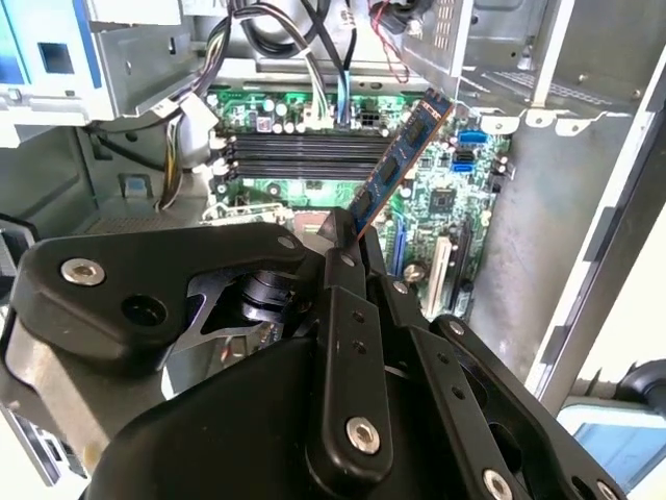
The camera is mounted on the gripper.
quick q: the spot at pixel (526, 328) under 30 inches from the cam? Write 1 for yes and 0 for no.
1
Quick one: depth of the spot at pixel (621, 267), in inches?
It's about 8.4 inches away.
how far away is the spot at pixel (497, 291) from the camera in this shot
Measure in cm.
Its depth is about 36.6 centimetres.
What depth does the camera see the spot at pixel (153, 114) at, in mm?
Approximately 324 millimetres.
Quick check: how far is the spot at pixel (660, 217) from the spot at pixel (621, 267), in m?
Just about 0.031 metres.
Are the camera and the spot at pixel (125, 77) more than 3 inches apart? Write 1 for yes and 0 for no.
1
